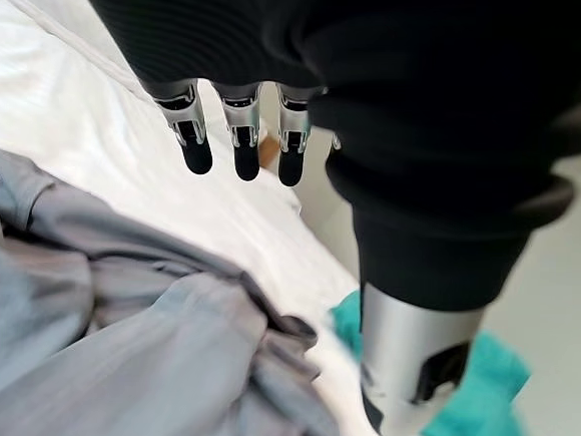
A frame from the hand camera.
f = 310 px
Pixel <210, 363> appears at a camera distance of 22 centimetres.
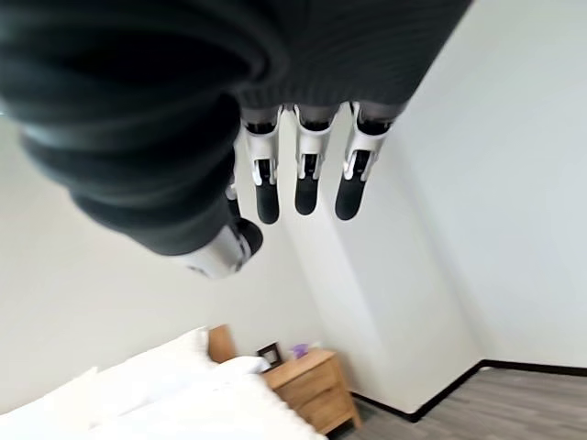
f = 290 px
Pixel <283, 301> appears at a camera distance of 195 centimetres.
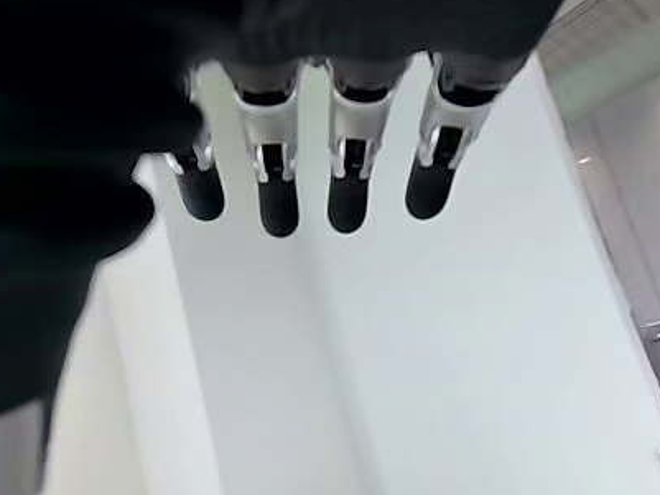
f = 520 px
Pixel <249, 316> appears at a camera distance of 181 centimetres.
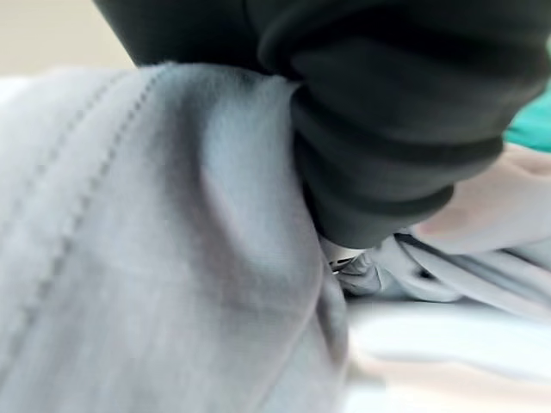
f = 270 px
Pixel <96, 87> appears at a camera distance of 7 centimetres.
